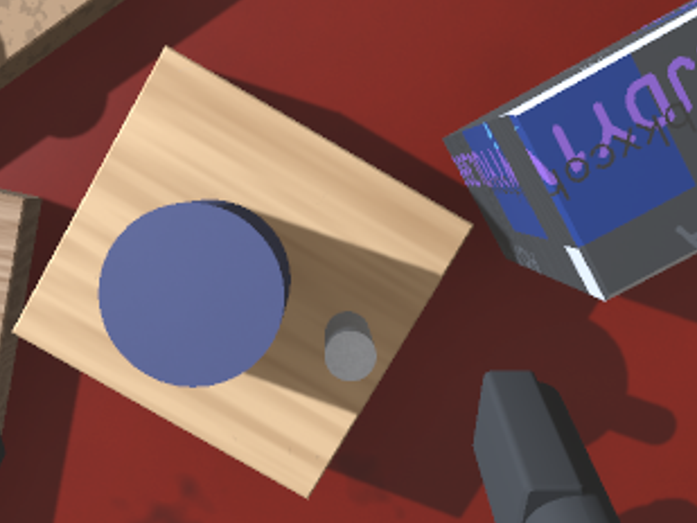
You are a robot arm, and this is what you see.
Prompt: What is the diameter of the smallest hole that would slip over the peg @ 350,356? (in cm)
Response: Around 1.0cm.

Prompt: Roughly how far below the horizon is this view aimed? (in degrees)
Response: Around 83 degrees.

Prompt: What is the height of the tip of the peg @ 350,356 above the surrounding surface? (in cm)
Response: Around 2.1cm.

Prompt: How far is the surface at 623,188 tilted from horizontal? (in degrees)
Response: Around 0 degrees.

